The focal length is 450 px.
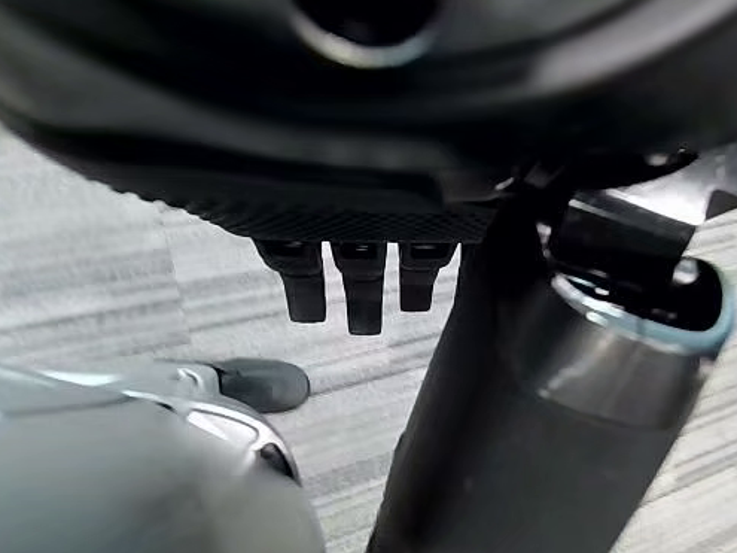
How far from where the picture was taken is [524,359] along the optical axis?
0.211ft

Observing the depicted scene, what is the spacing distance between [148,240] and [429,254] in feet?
1.74

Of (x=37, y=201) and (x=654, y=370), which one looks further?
(x=37, y=201)

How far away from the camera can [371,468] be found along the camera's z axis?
57.1cm

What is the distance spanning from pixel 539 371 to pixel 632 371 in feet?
0.04

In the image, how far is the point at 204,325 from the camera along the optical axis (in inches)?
22.00

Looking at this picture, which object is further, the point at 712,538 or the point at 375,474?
the point at 712,538

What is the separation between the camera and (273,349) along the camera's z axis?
56.7 centimetres

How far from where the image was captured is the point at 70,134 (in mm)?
59

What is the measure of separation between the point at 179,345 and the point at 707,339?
1.862 feet

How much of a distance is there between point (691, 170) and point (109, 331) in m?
0.60

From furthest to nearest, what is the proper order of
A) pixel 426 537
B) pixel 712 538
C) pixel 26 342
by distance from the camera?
1. pixel 712 538
2. pixel 26 342
3. pixel 426 537

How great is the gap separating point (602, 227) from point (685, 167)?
0.01 m

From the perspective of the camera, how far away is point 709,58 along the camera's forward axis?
0.155 feet

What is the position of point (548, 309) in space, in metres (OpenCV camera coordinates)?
(0.025, 0.004, 0.060)

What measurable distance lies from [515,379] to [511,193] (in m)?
0.03

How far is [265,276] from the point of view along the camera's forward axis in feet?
1.90

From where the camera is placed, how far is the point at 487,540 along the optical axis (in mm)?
74

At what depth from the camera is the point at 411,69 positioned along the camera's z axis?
0.05m

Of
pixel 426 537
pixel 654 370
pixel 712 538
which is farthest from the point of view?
pixel 712 538

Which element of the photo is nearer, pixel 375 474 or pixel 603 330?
pixel 603 330

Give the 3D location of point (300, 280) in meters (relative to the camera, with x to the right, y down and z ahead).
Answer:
(-0.020, 0.002, 0.138)

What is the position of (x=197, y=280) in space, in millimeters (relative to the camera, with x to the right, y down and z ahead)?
(-203, 8, 565)
